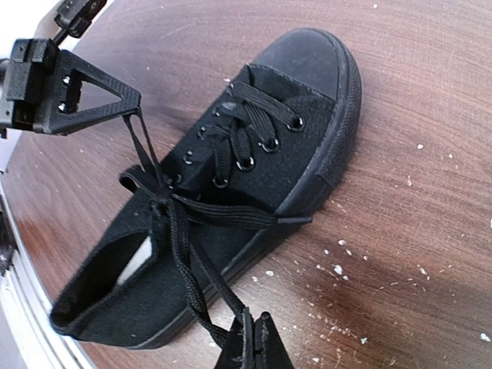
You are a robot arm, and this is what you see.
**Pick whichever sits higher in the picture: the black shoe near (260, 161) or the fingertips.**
The black shoe near (260, 161)

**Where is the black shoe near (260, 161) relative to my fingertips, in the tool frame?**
0.3 cm right; 4.4 cm up; 6.3 cm forward

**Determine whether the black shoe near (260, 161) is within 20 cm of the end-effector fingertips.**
Yep

